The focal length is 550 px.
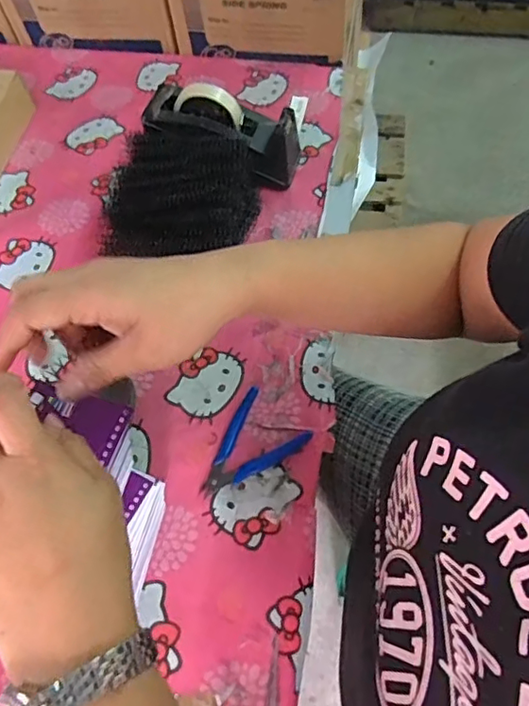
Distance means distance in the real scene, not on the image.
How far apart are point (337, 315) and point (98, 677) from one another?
25.1 cm

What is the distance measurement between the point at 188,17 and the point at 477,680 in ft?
2.978

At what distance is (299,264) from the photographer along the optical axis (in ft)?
1.176

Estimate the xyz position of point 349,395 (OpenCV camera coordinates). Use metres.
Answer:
(0.105, 0.044, 0.680)

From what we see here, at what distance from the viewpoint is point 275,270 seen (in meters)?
0.350

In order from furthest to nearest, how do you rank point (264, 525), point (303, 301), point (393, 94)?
1. point (393, 94)
2. point (264, 525)
3. point (303, 301)

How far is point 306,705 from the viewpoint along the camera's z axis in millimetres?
1099

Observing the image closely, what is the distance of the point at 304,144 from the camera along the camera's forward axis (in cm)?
78.0

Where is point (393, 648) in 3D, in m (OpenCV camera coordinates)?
(0.067, 0.147, 0.297)

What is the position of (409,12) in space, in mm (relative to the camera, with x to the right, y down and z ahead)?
(523, -1238, 1839)

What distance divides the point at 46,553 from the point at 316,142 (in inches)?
26.60

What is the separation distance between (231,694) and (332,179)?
1.930ft

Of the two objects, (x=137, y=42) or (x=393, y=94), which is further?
(x=393, y=94)

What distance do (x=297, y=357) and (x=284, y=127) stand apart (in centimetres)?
29.9

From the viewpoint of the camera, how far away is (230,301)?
32.5 centimetres

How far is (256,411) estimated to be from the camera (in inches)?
24.03

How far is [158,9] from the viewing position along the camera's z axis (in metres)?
0.823

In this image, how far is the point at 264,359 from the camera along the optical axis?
631 millimetres

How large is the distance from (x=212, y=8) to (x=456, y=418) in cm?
77.8

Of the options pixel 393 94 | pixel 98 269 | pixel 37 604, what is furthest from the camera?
pixel 393 94

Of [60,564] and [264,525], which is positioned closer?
[60,564]

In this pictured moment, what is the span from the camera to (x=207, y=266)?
328mm
